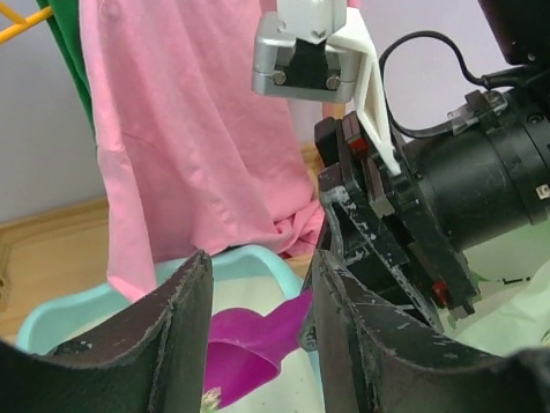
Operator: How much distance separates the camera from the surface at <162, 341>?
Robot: ~0.078 m
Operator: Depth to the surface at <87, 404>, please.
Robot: ~0.050 m
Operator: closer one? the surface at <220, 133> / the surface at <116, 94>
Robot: the surface at <116, 94>
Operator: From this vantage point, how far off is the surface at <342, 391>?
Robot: ~0.087 m
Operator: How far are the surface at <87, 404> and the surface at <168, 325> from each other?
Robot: ~0.036 m
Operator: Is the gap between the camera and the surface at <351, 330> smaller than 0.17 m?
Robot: yep
